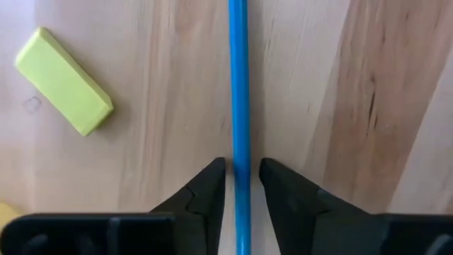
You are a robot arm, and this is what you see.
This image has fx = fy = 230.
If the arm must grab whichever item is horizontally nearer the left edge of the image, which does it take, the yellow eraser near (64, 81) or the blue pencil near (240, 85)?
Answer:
the yellow eraser
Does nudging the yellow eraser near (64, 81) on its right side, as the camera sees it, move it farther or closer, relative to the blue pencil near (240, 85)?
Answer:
farther
